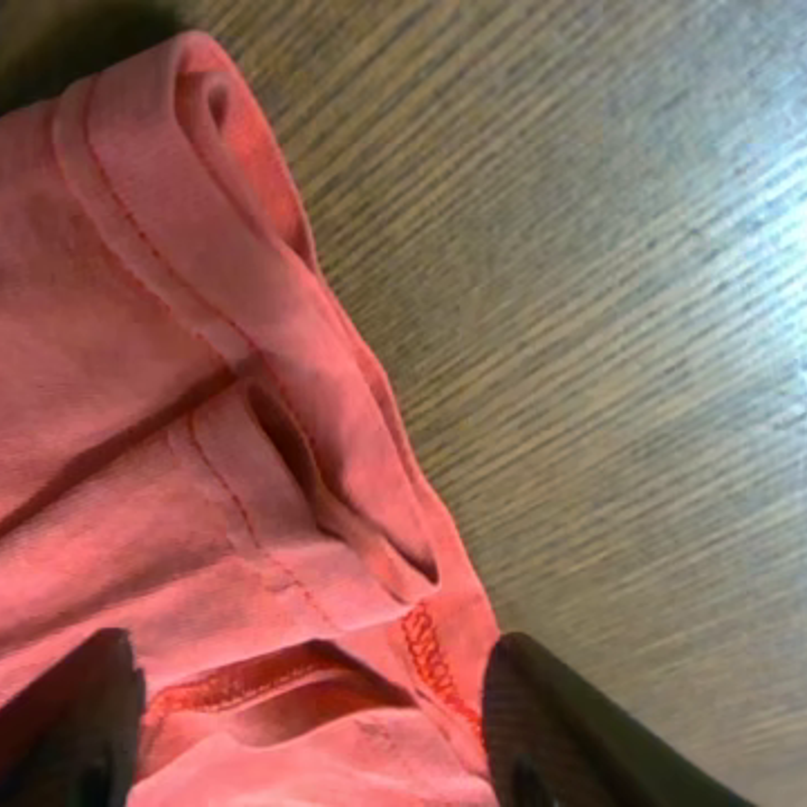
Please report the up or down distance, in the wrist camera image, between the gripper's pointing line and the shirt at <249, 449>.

Up by 14 mm

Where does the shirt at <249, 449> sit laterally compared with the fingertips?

Left by 10 mm

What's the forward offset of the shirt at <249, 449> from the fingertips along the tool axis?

33 mm

